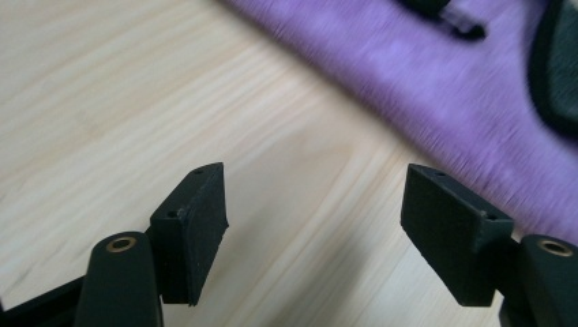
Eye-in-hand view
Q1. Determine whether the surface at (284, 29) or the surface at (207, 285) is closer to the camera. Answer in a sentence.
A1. Of the surface at (284, 29) and the surface at (207, 285), nearest the camera position is the surface at (207, 285).

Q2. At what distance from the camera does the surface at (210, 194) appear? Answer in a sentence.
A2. In camera coordinates, the surface at (210, 194) has a depth of 3.2 in.

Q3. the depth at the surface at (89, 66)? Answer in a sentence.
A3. The estimated depth of the surface at (89, 66) from the camera is 6.0 in.

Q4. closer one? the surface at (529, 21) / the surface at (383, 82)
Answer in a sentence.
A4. For the surface at (529, 21) versus the surface at (383, 82), closer to the camera is the surface at (383, 82).

